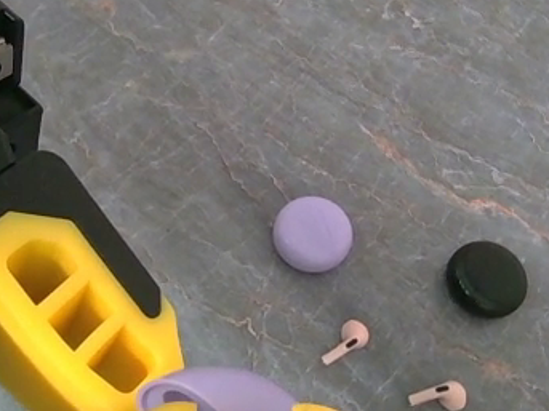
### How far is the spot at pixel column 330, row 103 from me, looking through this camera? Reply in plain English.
Along the camera's viewing axis, the spot at pixel column 330, row 103 is 45.9 cm out.

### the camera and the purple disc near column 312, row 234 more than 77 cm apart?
nope

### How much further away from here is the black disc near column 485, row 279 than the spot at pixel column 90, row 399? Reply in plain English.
From the viewpoint, the black disc near column 485, row 279 is farther than the spot at pixel column 90, row 399 by approximately 27.6 cm.

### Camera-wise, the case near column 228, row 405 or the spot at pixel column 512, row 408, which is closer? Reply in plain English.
Of the case near column 228, row 405 and the spot at pixel column 512, row 408, nearest the camera position is the case near column 228, row 405.

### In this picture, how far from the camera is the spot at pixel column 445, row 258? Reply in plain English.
Measured from the camera, the spot at pixel column 445, row 258 is 41.1 cm away.

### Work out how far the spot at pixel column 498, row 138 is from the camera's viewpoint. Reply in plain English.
The range from the camera to the spot at pixel column 498, row 138 is 46.1 cm.

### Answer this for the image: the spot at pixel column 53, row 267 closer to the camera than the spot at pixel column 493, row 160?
yep

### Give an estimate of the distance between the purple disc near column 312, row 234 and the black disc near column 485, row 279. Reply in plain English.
The 3D distance between the purple disc near column 312, row 234 and the black disc near column 485, row 279 comes to 10.9 cm.

